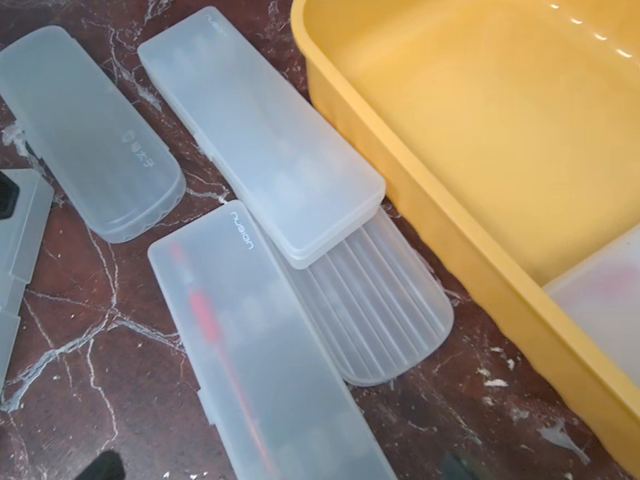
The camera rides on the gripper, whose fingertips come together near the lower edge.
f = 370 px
**Question:** Move the end effector until it points at the frosted case seen at (257, 123) — how far in each direction, sideways and vertical?
**Answer:** Left: 0.6in, then up: 2.1in

**Question:** Which way should I jog the tool to line it up with the red pen seen at (206, 319), left or right?
**Answer:** Left

**Question:** Quick one: depth of the red pen seen at (206, 319)?
**Answer:** 8.4in

**Question:** How far in front of the end effector tip, along its axis, is the frosted case seen at (257, 123)?
**Answer:** 7.3in

